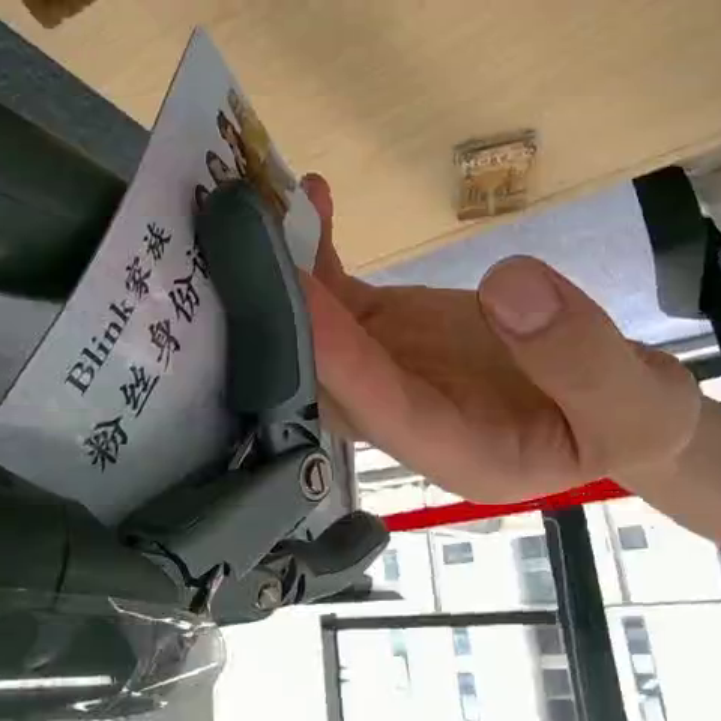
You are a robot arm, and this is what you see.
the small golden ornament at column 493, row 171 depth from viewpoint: 46.7 centimeters
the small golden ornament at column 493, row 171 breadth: 5.0 centimeters
